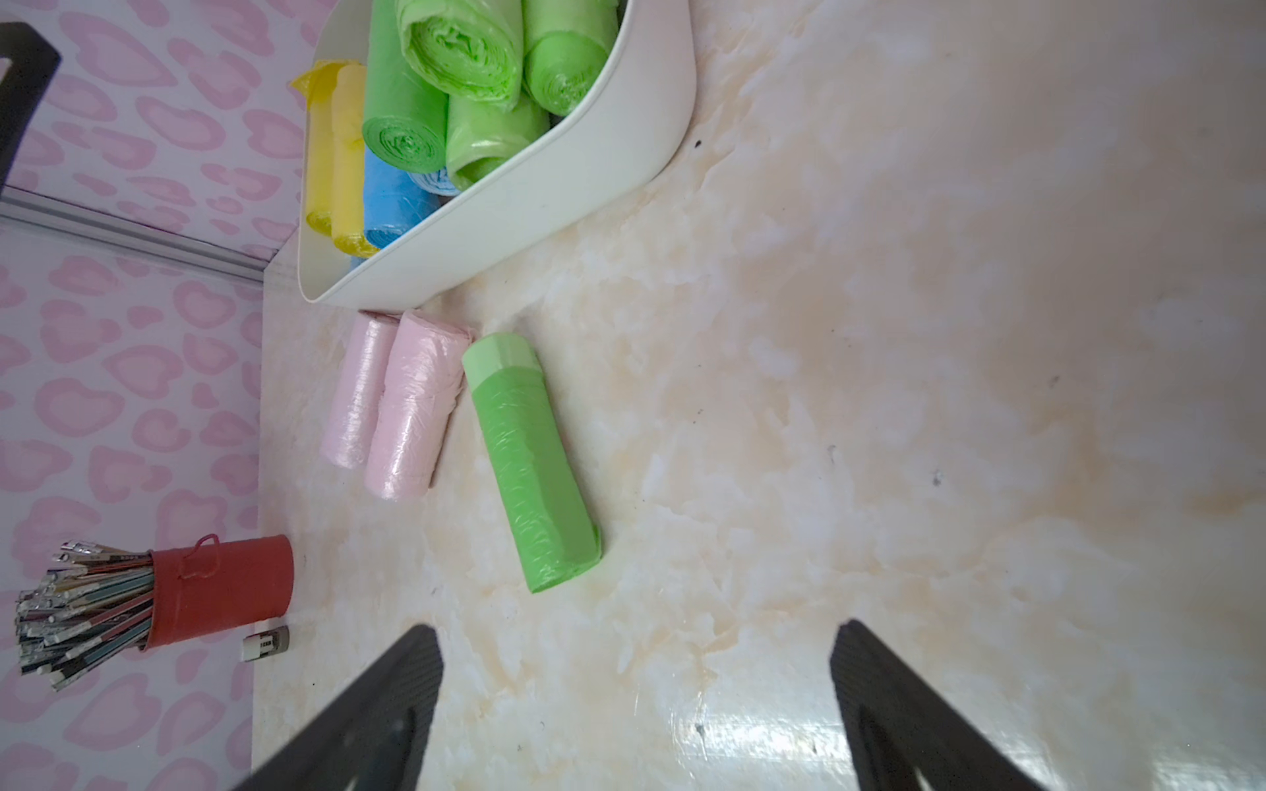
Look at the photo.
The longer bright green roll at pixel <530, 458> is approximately 4.3 cm in width.
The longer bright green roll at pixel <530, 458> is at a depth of 25.8 cm.
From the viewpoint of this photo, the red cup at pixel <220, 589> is 47.3 cm away.
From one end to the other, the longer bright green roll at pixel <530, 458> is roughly 14.7 cm.
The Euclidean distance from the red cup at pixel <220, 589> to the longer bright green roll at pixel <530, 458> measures 46.3 cm.
